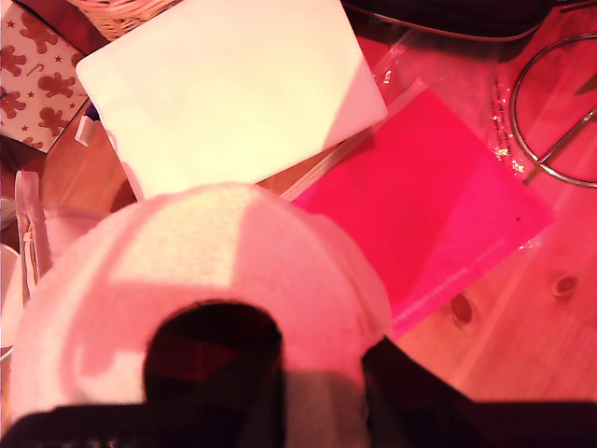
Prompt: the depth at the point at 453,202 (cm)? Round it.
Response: 36

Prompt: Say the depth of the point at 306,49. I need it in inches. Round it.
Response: 13

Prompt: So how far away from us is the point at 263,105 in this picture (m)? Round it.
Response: 0.35

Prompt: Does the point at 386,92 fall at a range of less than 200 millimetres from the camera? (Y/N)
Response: N

